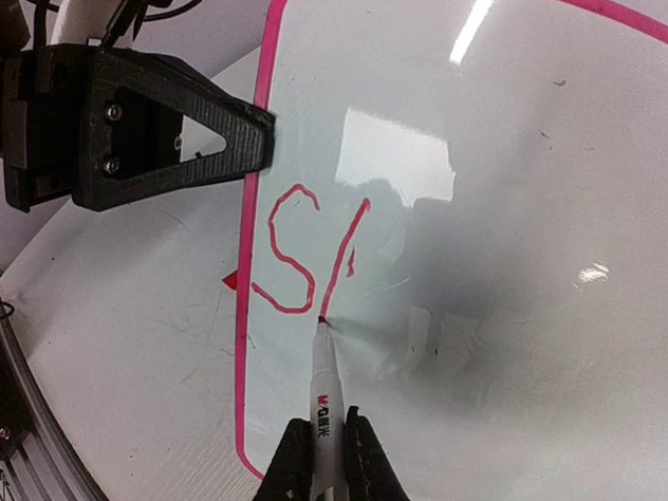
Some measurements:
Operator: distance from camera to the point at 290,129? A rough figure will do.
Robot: approx. 13cm
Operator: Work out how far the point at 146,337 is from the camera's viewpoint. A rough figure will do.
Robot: approx. 31cm
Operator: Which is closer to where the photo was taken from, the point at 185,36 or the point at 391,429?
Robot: the point at 391,429
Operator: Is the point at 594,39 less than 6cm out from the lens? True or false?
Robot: false
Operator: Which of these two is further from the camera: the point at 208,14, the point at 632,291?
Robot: the point at 208,14
